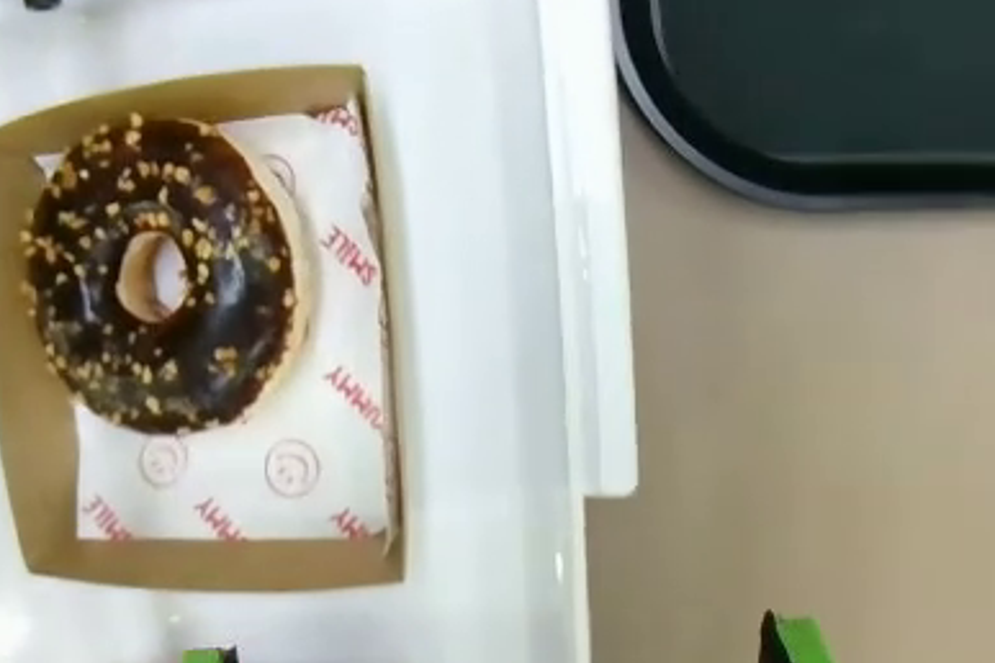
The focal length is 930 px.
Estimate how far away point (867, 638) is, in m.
0.28
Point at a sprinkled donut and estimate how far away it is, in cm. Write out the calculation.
Location: (176, 350)
Edge pixels: (128, 120), (201, 428)
Apparent size = √((201 - 128)² + (428 - 120)²) = 317 px
Physical size ≈ 9.2 cm
Depth = focal length · physical size / apparent size = 930 · 9.2 / 317 = 27.0 cm
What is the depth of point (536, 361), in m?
0.28
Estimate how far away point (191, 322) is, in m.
0.25
